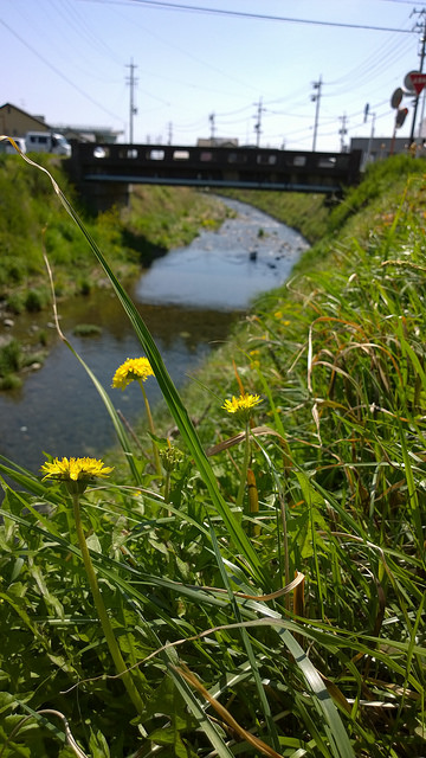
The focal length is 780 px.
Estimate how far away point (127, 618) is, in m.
0.47
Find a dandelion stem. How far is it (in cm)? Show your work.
Location: (103, 611)
Edges: (72, 493), (141, 713)
Size in the image = sqrt((141 - 72)^2 + (713 - 493)^2) = 231 px
Real size: about 13.0 cm
Depth = focal length * real size / size in the image = 780 * 13.0 / 231 = 43.9 cm
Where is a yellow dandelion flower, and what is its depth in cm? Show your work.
Location: (75, 469)
Edges: (42, 470), (111, 468)
Size in the image = sqrt((111 - 42)^2 + (470 - 468)^2) = 69 px
Real size: about 3.8 cm
Depth = focal length * real size / size in the image = 780 * 3.8 / 69 = 43.0 cm
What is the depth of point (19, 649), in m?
0.47
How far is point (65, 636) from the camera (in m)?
0.50
